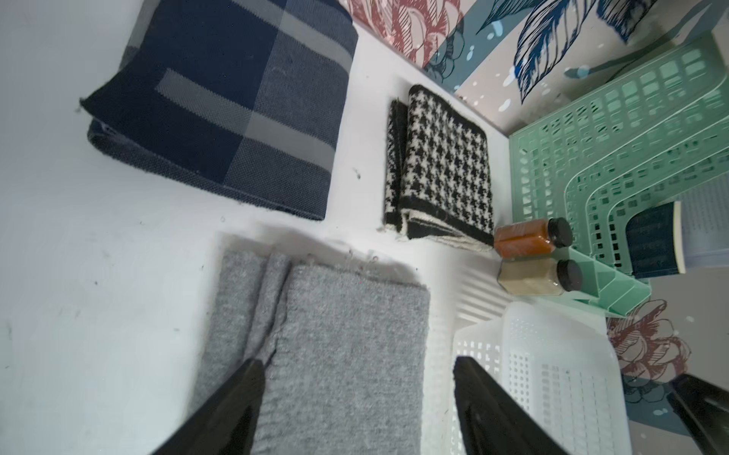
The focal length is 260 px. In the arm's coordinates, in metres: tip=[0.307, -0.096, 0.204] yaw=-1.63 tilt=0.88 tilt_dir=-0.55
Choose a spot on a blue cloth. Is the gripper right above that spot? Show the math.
Blue cloth: at (218, 108)
Going straight down, the gripper lands at: (277, 330)
Offset right in the image ≈ -0.069 m
Offset up in the image ≈ 0.200 m
Image right, in the arm's axes = (cos(yaw), sin(yaw)) = (cos(-1.63), sin(-1.63)) = (-0.059, -0.998)
Image up, in the arm's axes = (-sin(yaw), cos(yaw)) = (0.998, -0.059)
Move = offset right · image right + offset up · image up = -0.069 · (-0.059, -0.998) + 0.200 · (0.998, -0.059) = (0.204, 0.057) m
Target = tip + move = (0.307, -0.096) + (0.204, 0.057) = (0.511, -0.039) m
Length of the move = √(0.204² + 0.057²) = 0.212 m
Lined up (within 0.02 m)? 0.212 ≥ 0.02, so no
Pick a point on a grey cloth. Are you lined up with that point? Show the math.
Grey cloth: at (332, 326)
Going straight down, the gripper lands at: (277, 330)
Offset right in the image ≈ 0.053 m
Offset up in the image ≈ 0.001 m
Image right, in the arm's axes = (cos(yaw), sin(yaw)) = (cos(-1.63), sin(-1.63)) = (-0.059, -0.998)
Image up, in the arm's axes = (-sin(yaw), cos(yaw)) = (0.998, -0.059)
Move = offset right · image right + offset up · image up = 0.053 · (-0.059, -0.998) + 0.001 · (0.998, -0.059) = (-0.002, -0.053) m
Target = tip + move = (0.307, -0.096) + (-0.002, -0.053) = (0.305, -0.149) m
Length of the move = √((-0.002)² + (-0.053)²) = 0.053 m
Lined up (within 0.02 m)? 0.053 ≥ 0.02, so no
